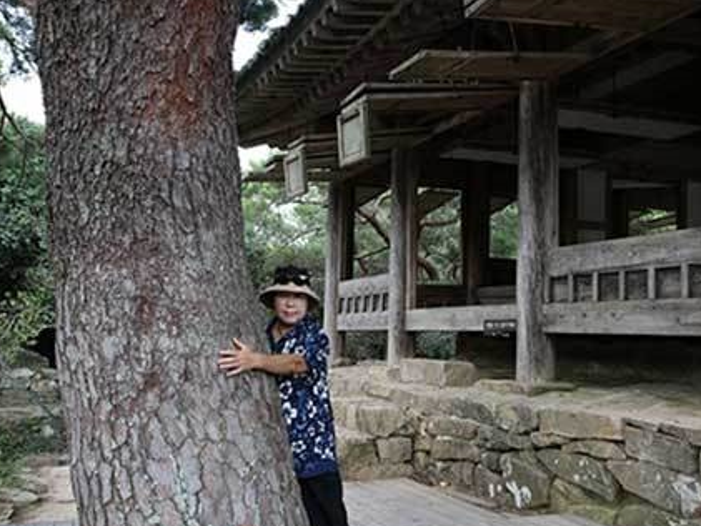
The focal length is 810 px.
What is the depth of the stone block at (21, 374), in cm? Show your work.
Opposite edges: (9, 372), (34, 373)
Physical size ~ 33.5 cm
Size in the image = sqrt((34 - 9)**2 + (373 - 372)**2) = 25 px
Distance = focal length * physical size / size in the image = 810 * 33.5 / 25 = 1085.4 cm
